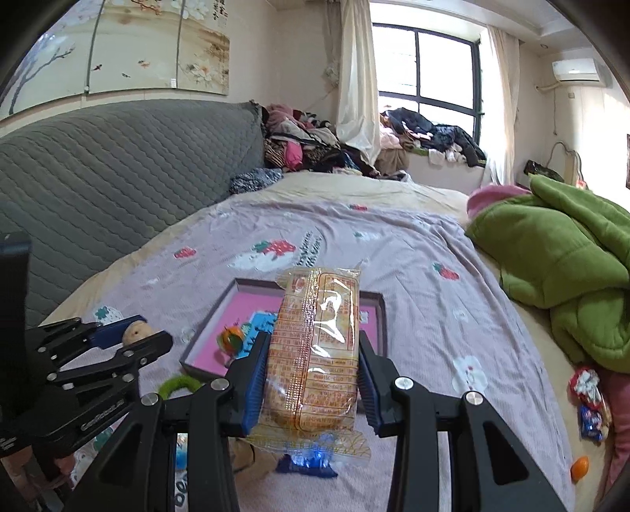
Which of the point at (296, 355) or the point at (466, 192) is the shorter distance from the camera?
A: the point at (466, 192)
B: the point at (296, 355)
B
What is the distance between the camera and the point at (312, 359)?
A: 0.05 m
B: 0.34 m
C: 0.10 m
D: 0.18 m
C
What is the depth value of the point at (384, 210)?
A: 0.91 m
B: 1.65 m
A
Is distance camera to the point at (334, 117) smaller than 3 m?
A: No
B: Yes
B
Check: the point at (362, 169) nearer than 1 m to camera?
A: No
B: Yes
A
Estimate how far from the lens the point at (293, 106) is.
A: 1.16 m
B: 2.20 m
B
